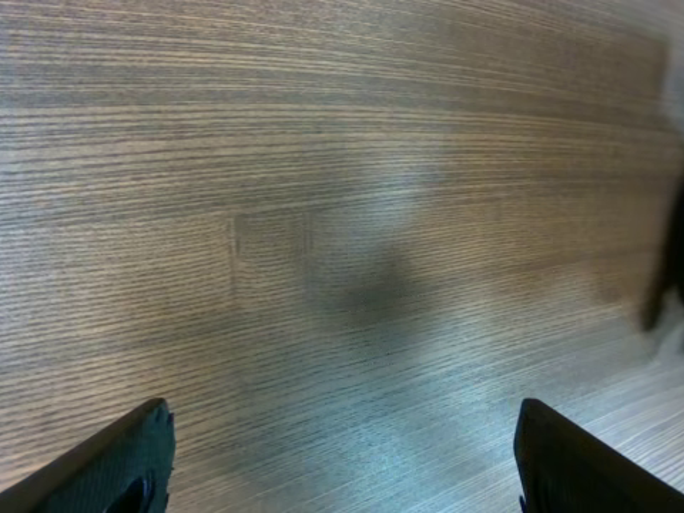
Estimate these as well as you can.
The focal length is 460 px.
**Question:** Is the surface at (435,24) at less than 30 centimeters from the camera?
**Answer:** Yes

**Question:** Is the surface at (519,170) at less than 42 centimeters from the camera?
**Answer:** Yes

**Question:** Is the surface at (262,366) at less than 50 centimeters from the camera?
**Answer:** Yes

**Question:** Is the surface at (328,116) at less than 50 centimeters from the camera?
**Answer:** Yes

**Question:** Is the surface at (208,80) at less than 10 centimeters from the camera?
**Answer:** No

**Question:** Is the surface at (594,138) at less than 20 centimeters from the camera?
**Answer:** No

